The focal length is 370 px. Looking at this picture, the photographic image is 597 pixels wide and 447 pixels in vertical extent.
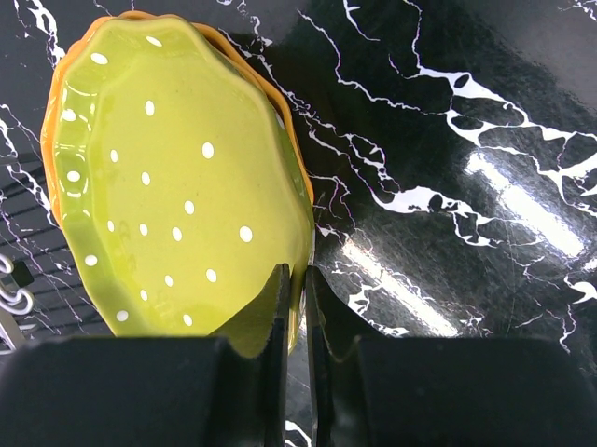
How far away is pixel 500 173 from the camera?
18.2 cm

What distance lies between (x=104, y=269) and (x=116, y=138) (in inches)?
3.59

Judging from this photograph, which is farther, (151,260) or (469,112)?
(151,260)

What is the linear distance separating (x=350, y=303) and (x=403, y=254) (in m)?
0.050

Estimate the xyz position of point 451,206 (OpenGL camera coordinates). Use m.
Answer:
(0.080, 0.011, -0.196)

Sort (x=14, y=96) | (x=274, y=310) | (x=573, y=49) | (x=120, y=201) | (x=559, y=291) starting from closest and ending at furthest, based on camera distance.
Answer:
(x=274, y=310) < (x=573, y=49) < (x=559, y=291) < (x=120, y=201) < (x=14, y=96)

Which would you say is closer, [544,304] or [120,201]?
[544,304]

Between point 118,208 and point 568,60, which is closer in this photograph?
point 568,60

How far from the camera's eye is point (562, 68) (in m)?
0.159

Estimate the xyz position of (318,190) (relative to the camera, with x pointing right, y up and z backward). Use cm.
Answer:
(1.0, 2.2, -22.0)

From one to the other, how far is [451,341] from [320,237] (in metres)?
0.197

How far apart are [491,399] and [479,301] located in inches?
7.87

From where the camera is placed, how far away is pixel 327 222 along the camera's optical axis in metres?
0.225

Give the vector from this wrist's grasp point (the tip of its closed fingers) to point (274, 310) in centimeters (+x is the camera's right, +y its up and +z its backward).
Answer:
(-0.6, -0.3, 5.1)

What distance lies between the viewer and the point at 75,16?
238mm

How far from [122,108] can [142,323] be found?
137 mm

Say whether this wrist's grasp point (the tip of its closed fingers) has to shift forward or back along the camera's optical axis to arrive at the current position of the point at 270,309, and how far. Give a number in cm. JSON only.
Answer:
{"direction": "back", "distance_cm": 5.2}

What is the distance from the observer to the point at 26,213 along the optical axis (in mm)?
329

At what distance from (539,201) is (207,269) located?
0.573 ft

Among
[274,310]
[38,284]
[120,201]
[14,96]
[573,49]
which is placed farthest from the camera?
[38,284]

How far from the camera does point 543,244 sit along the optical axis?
186mm

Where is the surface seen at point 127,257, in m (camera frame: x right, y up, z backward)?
(-0.115, -0.020, -0.240)

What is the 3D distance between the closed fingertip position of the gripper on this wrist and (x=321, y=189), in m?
0.083

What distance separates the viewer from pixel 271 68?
0.204 meters

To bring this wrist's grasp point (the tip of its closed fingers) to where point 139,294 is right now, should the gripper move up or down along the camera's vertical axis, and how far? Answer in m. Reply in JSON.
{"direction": "down", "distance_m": 0.026}

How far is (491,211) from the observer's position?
190 mm

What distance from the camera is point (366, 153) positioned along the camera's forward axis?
20.2cm
